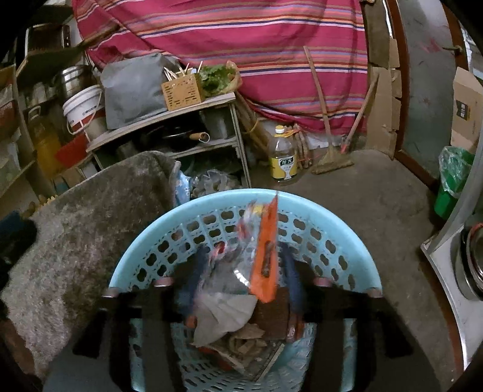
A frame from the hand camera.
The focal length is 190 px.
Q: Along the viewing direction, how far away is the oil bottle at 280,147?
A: 952mm.
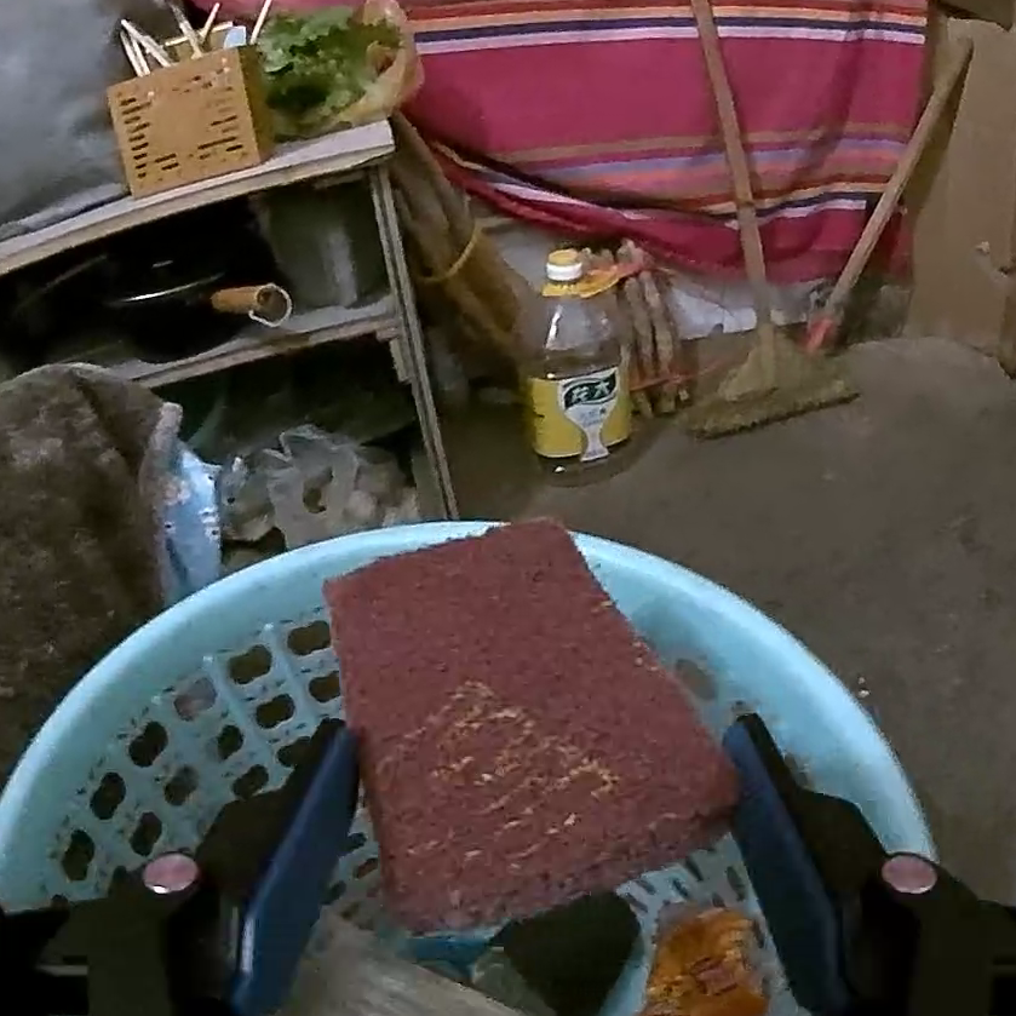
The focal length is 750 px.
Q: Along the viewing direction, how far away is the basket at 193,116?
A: 600mm.
